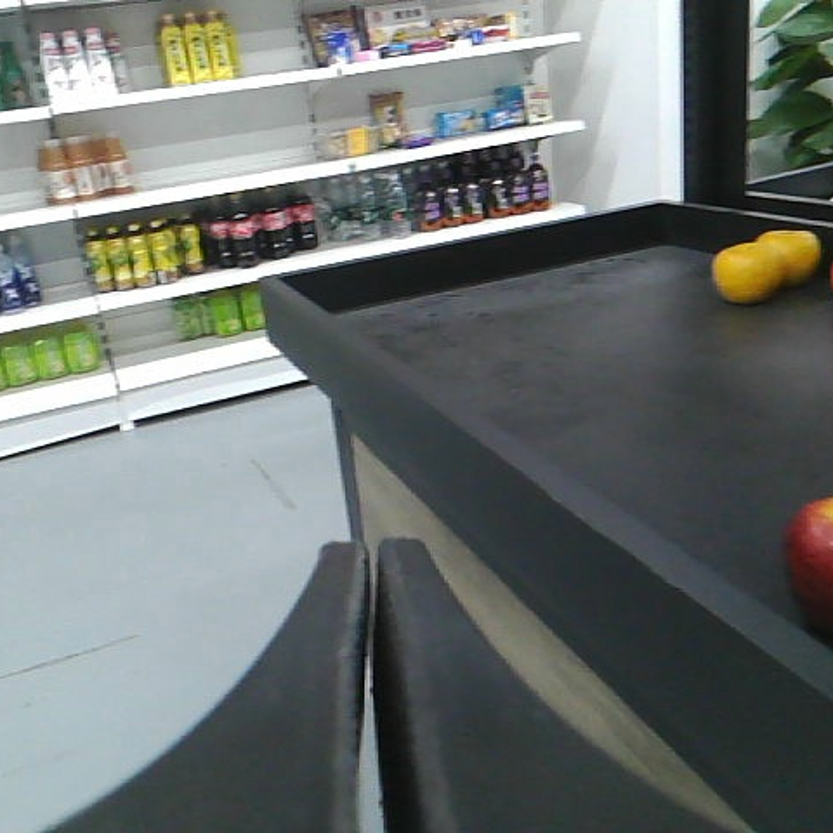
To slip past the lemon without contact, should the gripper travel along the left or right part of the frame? left
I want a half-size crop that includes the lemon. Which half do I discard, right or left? left
